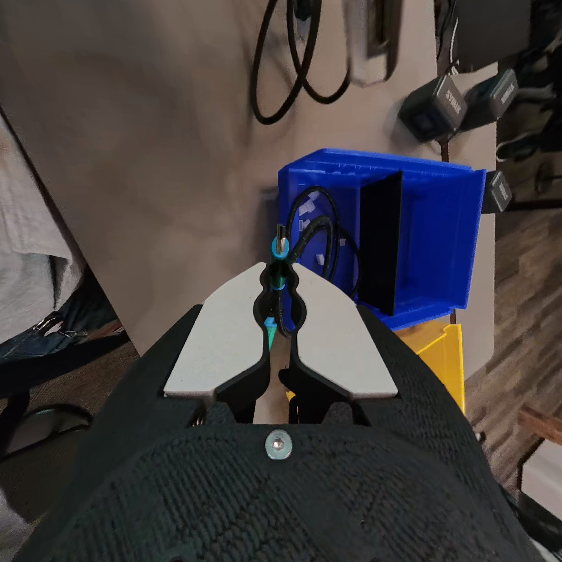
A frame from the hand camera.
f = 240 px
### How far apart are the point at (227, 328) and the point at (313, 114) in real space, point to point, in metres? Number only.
0.348

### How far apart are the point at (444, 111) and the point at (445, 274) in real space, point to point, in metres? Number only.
0.245

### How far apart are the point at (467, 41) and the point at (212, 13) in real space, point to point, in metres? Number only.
0.465

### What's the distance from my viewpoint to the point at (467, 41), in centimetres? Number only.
42.4

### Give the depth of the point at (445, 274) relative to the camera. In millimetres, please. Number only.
396

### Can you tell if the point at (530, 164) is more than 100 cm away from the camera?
Yep

